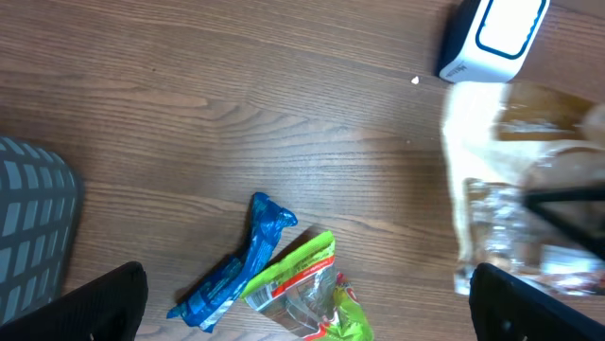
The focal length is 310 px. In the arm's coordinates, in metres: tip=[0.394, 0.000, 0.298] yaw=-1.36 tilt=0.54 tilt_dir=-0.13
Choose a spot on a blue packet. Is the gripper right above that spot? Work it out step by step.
Blue packet: at (204, 306)
Where the gripper would land: (258, 210)
Error right in the image ~ -0.059 m
Error up in the image ~ -0.106 m
Image right, in the arm's axes = (cos(yaw), sin(yaw)) = (cos(-1.36), sin(-1.36)) = (0.209, -0.978)
Image up, in the arm's axes = (-sin(yaw), cos(yaw)) = (0.978, 0.209)
Move = error right * image right + error up * image up = -0.059 * (0.209, -0.978) + (-0.106) * (0.978, 0.209) = (-0.116, 0.036) m
New position = tip + move = (0.394, 0.000) + (-0.116, 0.036) = (0.278, 0.036) m
Length of the move = sqrt((-0.116)**2 + 0.036**2) = 0.121 m
Lined up (within 0.02 m)? 0.121 >= 0.02, so no
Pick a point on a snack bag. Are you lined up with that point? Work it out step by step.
Snack bag: at (299, 293)
Where the gripper would land: (258, 210)
Error right in the image ~ 0.045 m
Error up in the image ~ -0.090 m
Image right, in the arm's axes = (cos(yaw), sin(yaw)) = (cos(-1.36), sin(-1.36)) = (0.209, -0.978)
Image up, in the arm's axes = (-sin(yaw), cos(yaw)) = (0.978, 0.209)
Move = error right * image right + error up * image up = 0.045 * (0.209, -0.978) + (-0.090) * (0.978, 0.209) = (-0.079, -0.063) m
New position = tip + move = (0.394, 0.000) + (-0.079, -0.063) = (0.315, -0.063) m
Length of the move = sqrt((-0.079)**2 + (-0.063)**2) = 0.101 m
Lined up (within 0.02 m)? 0.101 >= 0.02, so no
